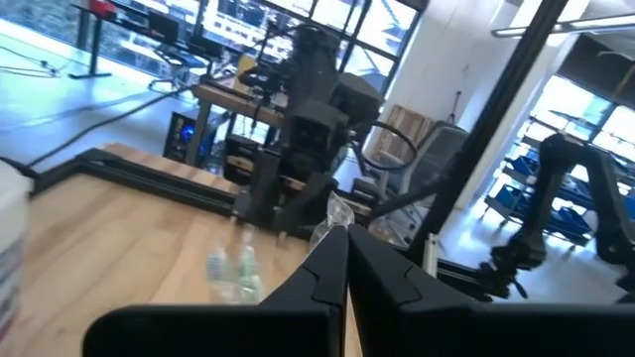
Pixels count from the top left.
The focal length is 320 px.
Operator: The spot at pixel (495, 284) — depth?
[1] 1.3 m
[2] 0.5 m
[3] 0.3 m
[4] 0.8 m
Robot: [4]
Operator: Estimate the distance between the camera and the spot at pixel (97, 36).
[1] 0.5 m
[2] 2.0 m
[3] 3.8 m
[4] 1.0 m
Robot: [3]
Operator: In this image, is the spot at pixel (595, 277) over 2.1 m away from the camera?
[1] No
[2] Yes
Robot: [2]
Operator: From the camera, how far is the spot at pixel (91, 59)?
[1] 2.0 m
[2] 7.3 m
[3] 3.8 m
Robot: [3]
